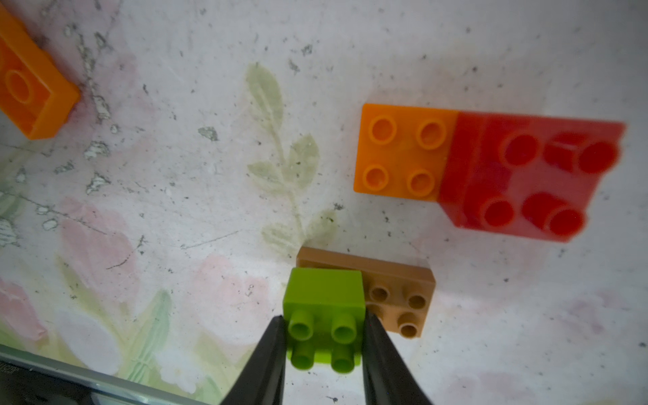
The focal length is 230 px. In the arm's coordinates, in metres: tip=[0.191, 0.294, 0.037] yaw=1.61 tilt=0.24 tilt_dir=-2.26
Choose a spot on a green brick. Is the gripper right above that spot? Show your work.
Green brick: pixel (324, 291)
Spot straight below the gripper: (322, 327)
Error right in the picture ≈ 0.000 m
Error up in the picture ≈ 0.016 m
Picture right, in the arm's axes = (cos(yaw), sin(yaw)) = (cos(1.61), sin(1.61)) = (-0.039, 0.999)
Picture up, in the arm's axes = (-sin(yaw), cos(yaw)) = (-0.999, -0.039)
Move = error right × picture right + error up × picture up = 0.000 × (-0.039, 0.999) + 0.016 × (-0.999, -0.039) = (-0.016, -0.001) m
New position = tip + move = (0.191, 0.294) + (-0.016, -0.001) = (0.175, 0.293) m
Distance to move = √((-0.016)² + (-0.001)²) = 0.016 m
Lined up (within 0.02 m)? 0.016 < 0.02, so yes
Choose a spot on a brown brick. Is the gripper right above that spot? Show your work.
Brown brick: pixel (404, 301)
Spot straight below the gripper: (322, 327)
Error right in the picture ≈ 0.034 m
Error up in the picture ≈ 0.005 m
Picture right, in the arm's axes = (cos(yaw), sin(yaw)) = (cos(1.61), sin(1.61)) = (-0.039, 0.999)
Picture up, in the arm's axes = (-sin(yaw), cos(yaw)) = (-0.999, -0.039)
Move = error right × picture right + error up × picture up = 0.034 × (-0.039, 0.999) + 0.005 × (-0.999, -0.039) = (-0.006, 0.034) m
New position = tip + move = (0.191, 0.294) + (-0.006, 0.034) = (0.185, 0.328) m
Distance to move = √((-0.006)² + 0.034²) = 0.035 m
Lined up (within 0.02 m)? 0.035 ≥ 0.02, so no
